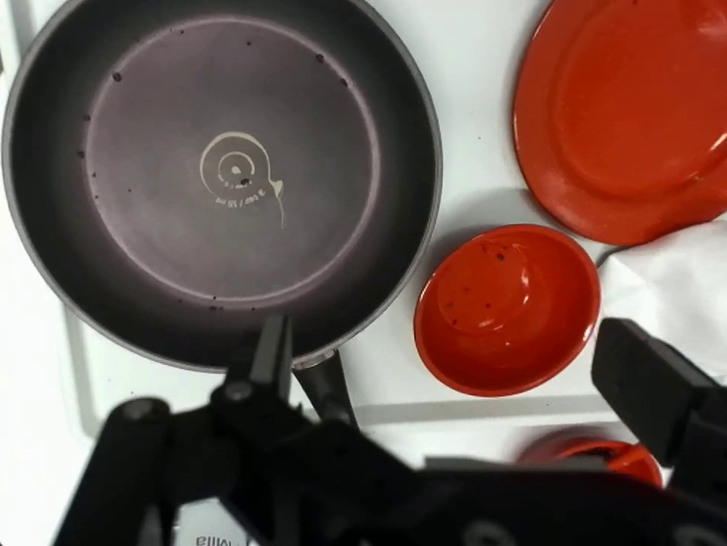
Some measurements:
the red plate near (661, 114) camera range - 49.7 cm
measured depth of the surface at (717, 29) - 47.7 cm
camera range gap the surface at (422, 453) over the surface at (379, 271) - 11.5 cm
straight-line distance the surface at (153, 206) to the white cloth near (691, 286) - 48.3 cm
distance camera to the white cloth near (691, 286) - 52.2 cm
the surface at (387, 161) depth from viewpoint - 46.9 cm
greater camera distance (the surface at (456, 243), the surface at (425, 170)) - the surface at (456, 243)
